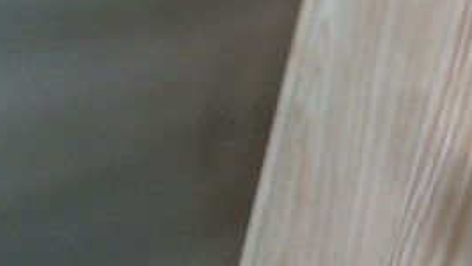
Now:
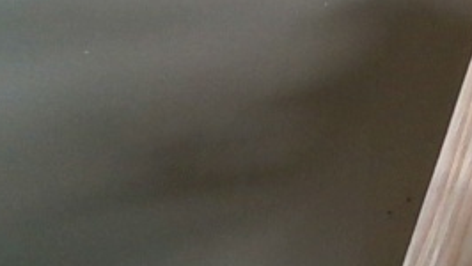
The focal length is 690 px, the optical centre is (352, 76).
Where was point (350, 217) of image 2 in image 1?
[187, 133]
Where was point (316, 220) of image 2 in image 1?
[144, 139]
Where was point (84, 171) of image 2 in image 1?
out of view
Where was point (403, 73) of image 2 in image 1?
out of view
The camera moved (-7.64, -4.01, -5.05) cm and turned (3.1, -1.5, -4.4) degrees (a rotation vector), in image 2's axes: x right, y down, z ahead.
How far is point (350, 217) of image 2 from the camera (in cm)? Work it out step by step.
Match in image 1: (187, 133)
Lens distortion: small
With the camera's turn undone = (187, 133) rotated by (-3.1, 1.5, 4.4) degrees = (200, 158)
Shift in x = 200 - 350 = -150 px
Pixels from centre = 200 - 352 = -152 px
Depth = (focal length * move right - pixels from centre * move ahead) / shift = (690 * (-7.64) - (-152) * (-5.05)) / (-150) = (-5271.6 - 767.6) / (-150) = -6039.2 / (-150) = 40.3 cm
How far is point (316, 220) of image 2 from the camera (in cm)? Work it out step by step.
Match in image 1: (144, 139)
Lens distortion: small
With the camera's turn undone = (144, 139) rotated by (-3.1, 1.5, 4.4) degrees = (157, 161)
Shift in x = 157 - 316 = -159 px
Pixels from centre = 157 - 352 = -195 px
Depth = (focal length * move right - pixels from centre * move ahead) / shift = (690 * (-7.64) - (-195) * (-5.05)) / (-159) = (-5271.6 - 984.75) / (-159) = -6256.35 / (-159) = 39.3 cm
